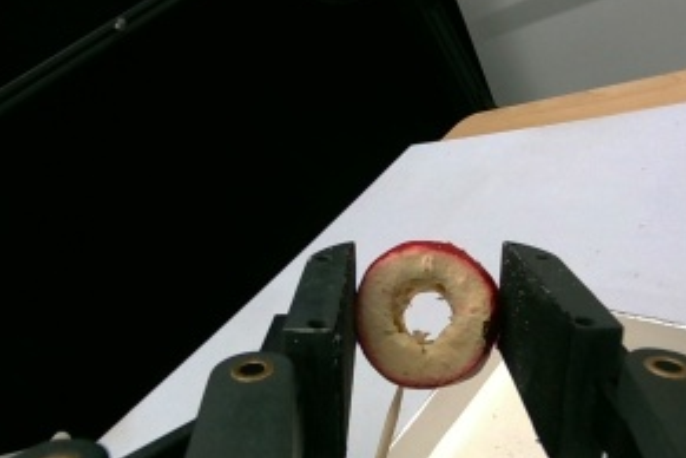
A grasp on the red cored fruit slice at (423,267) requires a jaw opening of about 2.3 centimeters.
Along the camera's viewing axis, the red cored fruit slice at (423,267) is 8.3 centimeters out.
